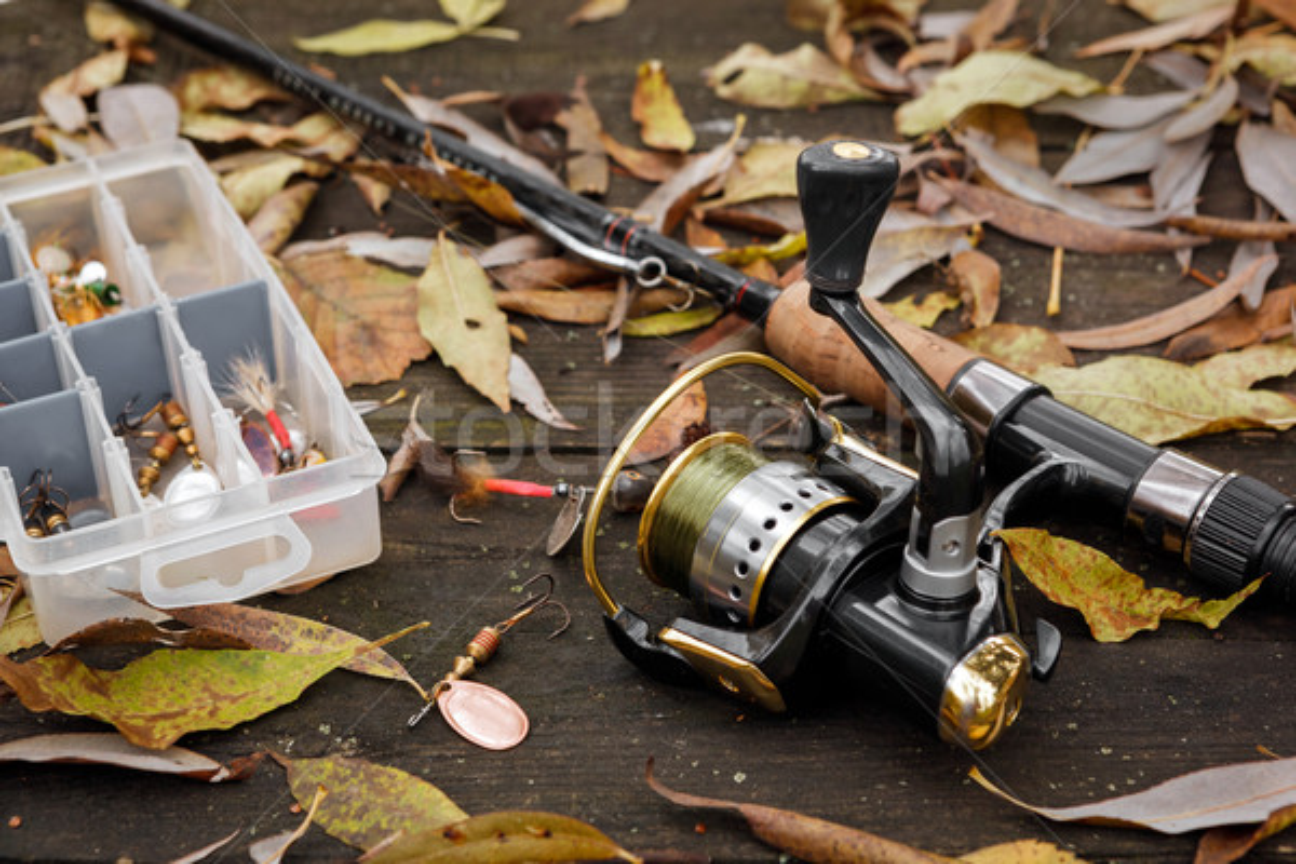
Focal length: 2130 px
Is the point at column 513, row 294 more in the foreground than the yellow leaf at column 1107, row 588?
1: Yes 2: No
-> 2
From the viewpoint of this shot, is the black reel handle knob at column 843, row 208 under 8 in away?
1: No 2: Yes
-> 1
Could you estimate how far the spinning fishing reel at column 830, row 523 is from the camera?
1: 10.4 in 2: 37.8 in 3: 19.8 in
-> 3
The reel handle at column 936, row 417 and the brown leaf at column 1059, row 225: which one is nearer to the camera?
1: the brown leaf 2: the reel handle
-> 2
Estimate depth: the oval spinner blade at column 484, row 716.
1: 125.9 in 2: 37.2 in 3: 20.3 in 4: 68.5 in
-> 3
